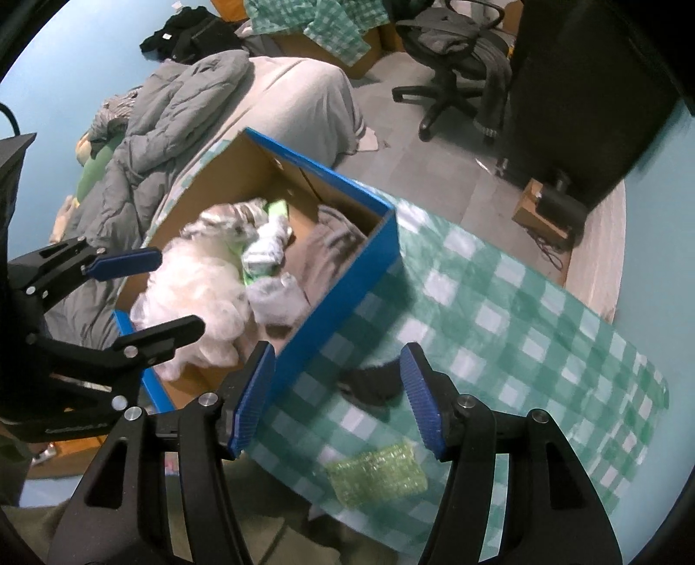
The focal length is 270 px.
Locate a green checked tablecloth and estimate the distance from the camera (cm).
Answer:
(521, 313), 24.3 cm

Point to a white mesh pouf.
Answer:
(196, 287)

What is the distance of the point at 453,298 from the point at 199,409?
10.30 inches

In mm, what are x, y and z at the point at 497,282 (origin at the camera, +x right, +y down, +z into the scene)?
(177, 0, 258)

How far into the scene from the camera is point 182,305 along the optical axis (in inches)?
9.17

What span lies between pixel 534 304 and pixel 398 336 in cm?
16.3

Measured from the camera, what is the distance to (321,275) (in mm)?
267

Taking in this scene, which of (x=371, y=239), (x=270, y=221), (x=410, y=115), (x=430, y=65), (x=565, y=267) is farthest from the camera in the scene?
(x=410, y=115)

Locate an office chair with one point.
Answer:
(452,57)

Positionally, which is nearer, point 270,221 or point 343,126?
point 270,221

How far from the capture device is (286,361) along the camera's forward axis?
0.22 meters

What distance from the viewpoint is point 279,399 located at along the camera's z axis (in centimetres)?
29.0

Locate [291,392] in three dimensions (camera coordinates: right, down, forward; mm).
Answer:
(-51, 127, 289)

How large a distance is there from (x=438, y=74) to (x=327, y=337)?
152.3 centimetres

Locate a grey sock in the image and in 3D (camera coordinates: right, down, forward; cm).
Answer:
[278,298], at (-5.2, 1.4, 23.8)

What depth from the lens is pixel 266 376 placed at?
10.2 cm

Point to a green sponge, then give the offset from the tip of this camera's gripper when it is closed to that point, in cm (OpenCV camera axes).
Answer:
[376,476], offset (4.2, 16.9, 10.0)

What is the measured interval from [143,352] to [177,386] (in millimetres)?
212

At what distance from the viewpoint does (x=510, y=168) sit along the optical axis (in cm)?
87.1

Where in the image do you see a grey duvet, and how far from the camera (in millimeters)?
(174, 109), 701 millimeters

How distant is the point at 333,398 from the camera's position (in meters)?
0.28

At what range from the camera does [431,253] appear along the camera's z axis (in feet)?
0.94
